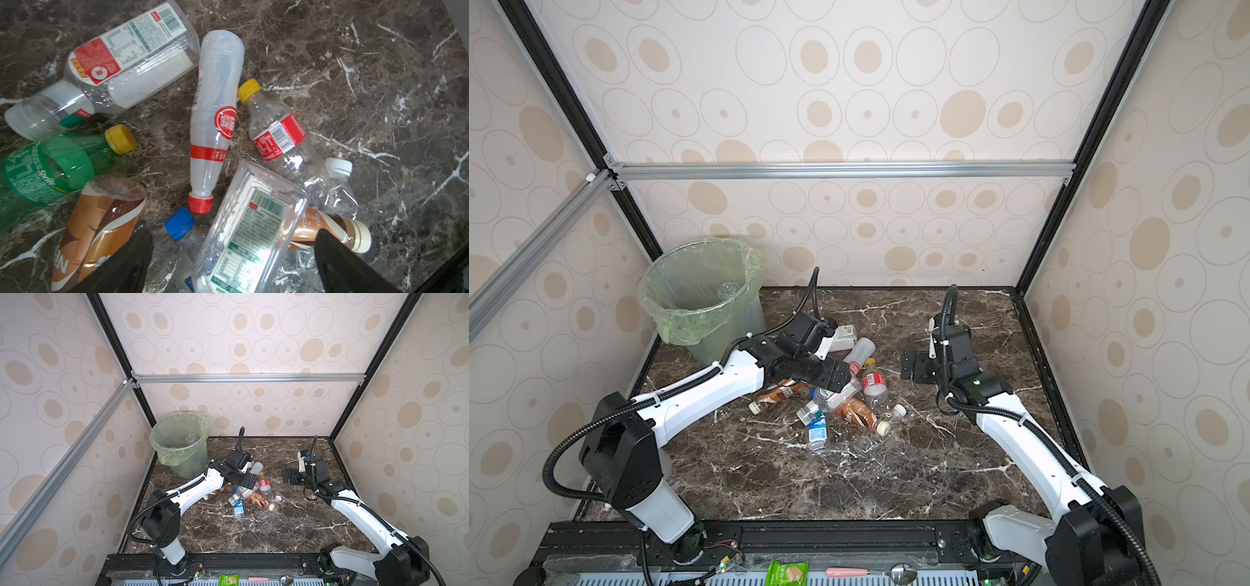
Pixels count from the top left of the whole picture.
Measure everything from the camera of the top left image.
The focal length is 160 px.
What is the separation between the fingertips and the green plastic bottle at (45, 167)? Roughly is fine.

about 0.18 m

